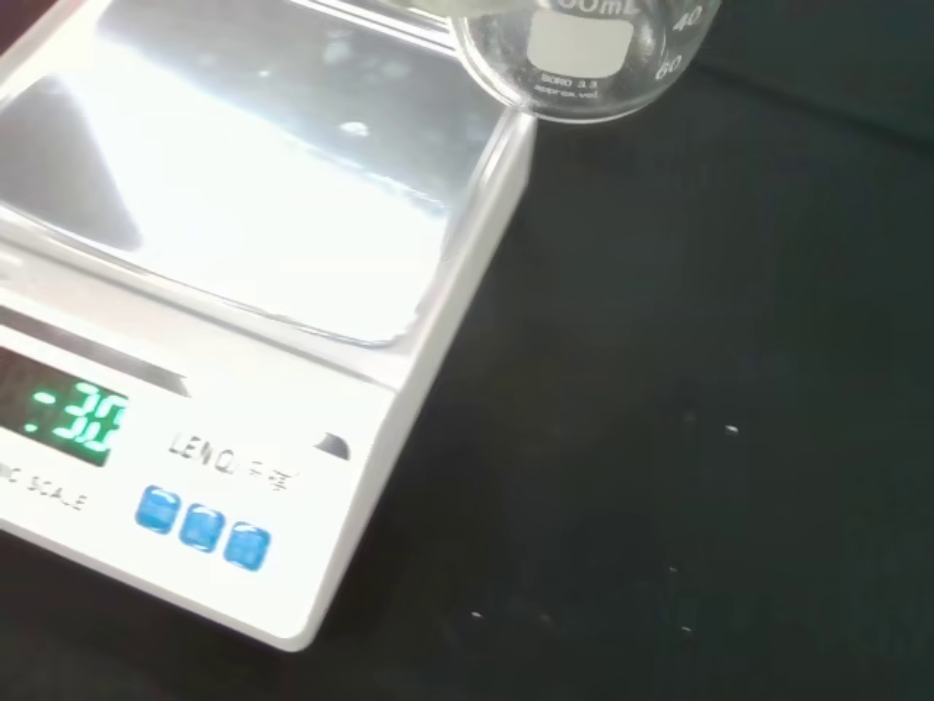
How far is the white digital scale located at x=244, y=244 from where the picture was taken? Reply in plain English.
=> 31.1 cm, roughly.
